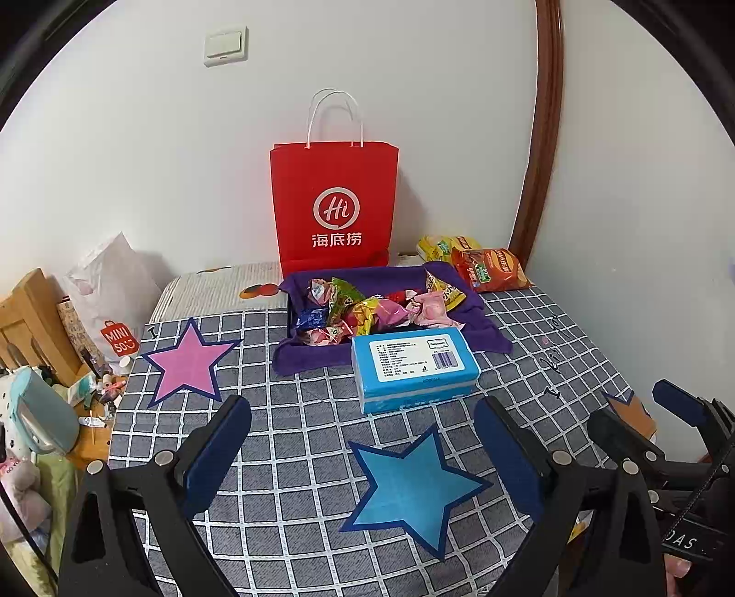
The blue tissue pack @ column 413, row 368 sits 13.3 inches from the camera.
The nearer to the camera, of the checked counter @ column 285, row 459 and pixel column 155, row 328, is the checked counter @ column 285, row 459.
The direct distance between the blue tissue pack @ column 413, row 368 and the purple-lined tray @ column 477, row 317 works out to 7.9 inches.
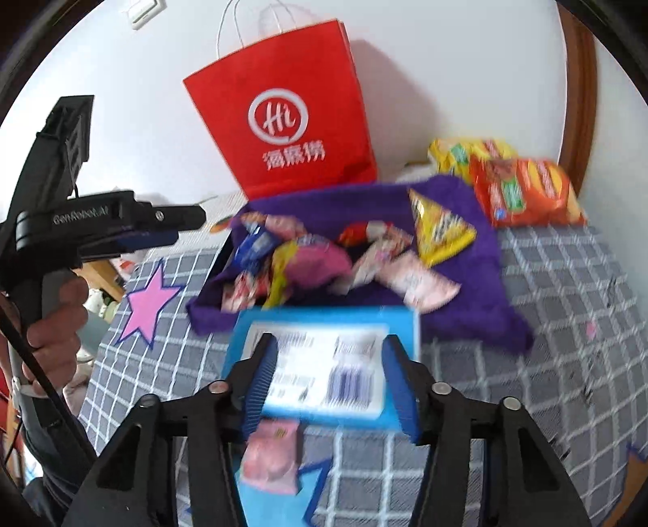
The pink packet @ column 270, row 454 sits 6.6 inches from the camera.
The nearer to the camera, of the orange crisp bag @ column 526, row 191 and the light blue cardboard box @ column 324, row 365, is the light blue cardboard box.
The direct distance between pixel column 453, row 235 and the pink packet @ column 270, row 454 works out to 11.0 inches.
